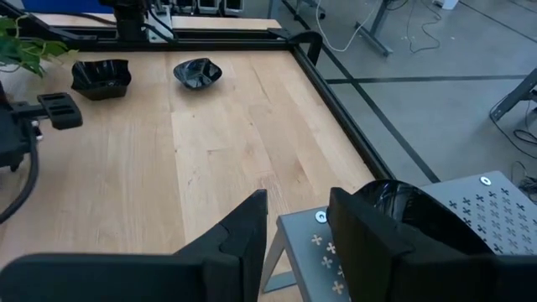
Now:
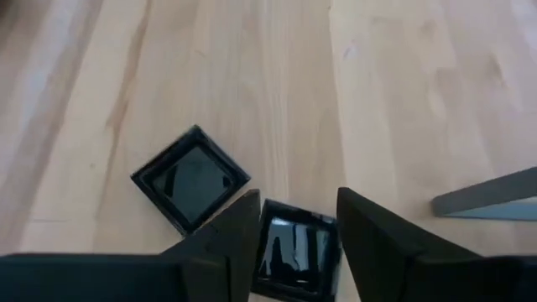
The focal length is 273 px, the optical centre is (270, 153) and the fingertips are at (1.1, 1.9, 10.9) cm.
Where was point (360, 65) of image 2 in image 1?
[200, 189]
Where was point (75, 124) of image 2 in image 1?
out of view
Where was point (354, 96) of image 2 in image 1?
[196, 214]
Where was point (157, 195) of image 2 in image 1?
out of view
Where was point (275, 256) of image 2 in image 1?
out of view
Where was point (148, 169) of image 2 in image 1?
out of view
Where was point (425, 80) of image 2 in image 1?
[250, 187]
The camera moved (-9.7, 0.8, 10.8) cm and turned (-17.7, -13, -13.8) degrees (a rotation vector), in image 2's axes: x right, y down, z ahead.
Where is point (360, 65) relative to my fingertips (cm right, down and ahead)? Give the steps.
Same point in image 1: (200, 189)
Lens distortion: small
Corrected for the turn = (200, 189) rotated by (17.7, 13, 13.8) degrees = (267, 94)
Parallax in x = 267 - 360 = -93 px
Pixels from centre = 267 - 270 = -3 px
Depth = (focal length * move right - pixels from centre * move ahead) / parallax = (273 * (-9.7) - (-3) * 10.8) / (-93) = (-2648.1 - (-32.4)) / (-93) = -2615.7 / (-93) = 28.1 cm
Right of the camera = (x - centre x) * depth / focal length = (360 - 270) * 28.1 / 273 = 9.3 cm
Down from the camera = (y - centre y) * depth / focal length = (65 - 153) * 28.1 / 273 = -9.1 cm
Offset = (right, down, depth) - fingertips = (9.3, -9.1, 28.1) - (1.1, 1.9, 10.9) = (8.2, -11.0, 17.2) cm
Is that point where the fingertips would close? no
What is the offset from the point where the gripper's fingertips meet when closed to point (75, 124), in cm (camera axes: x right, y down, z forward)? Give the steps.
Same point in image 1: out of view, so can't triangulate
Depth: about 22.1 cm
Right of the camera = (x - centre x) * depth / focal length = (75 - 270) * 22.1 / 273 = -15.8 cm
Down from the camera = (y - centre y) * depth / focal length = (124 - 153) * 22.1 / 273 = -2.3 cm
Offset = (right, down, depth) - fingertips = (-15.8, -2.3, 22.1) - (1.1, 1.9, 10.9) = (-16.9, -4.2, 11.2) cm
Is that point where the fingertips would close? no
